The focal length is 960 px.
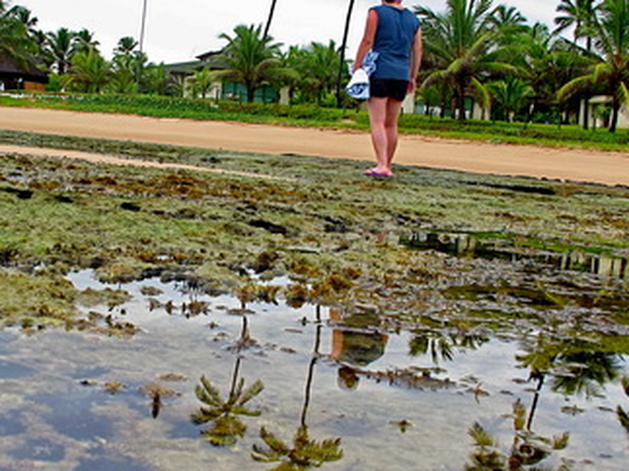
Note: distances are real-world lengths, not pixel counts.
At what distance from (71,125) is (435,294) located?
78.6ft

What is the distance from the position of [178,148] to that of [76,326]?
535 inches

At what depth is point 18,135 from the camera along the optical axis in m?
16.5

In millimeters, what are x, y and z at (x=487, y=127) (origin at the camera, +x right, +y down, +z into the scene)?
(6552, -4113, 37716)

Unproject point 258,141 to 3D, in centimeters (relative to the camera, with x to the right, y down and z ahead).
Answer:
(-144, -237, 2417)

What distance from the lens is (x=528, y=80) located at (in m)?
45.4

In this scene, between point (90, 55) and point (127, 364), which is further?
point (90, 55)

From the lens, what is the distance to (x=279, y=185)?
829 centimetres

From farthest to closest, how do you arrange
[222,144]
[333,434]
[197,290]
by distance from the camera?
[222,144], [197,290], [333,434]

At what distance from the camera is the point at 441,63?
42446 millimetres

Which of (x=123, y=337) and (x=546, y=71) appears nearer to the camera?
(x=123, y=337)

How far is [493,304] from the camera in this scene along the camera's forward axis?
11.4 feet

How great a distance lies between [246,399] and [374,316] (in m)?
1.08

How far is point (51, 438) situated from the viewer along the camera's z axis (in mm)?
1713

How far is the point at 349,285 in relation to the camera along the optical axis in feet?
11.8

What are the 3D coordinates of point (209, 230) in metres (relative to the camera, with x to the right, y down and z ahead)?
(-0.53, -0.02, 4.83)

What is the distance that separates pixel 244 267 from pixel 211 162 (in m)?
8.11

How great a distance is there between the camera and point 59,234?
4211 millimetres

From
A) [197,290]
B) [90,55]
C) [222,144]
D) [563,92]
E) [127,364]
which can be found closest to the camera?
[127,364]

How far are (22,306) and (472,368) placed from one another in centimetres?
128

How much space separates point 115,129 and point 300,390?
2316cm

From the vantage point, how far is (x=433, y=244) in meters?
5.17

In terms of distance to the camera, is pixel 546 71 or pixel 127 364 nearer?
pixel 127 364
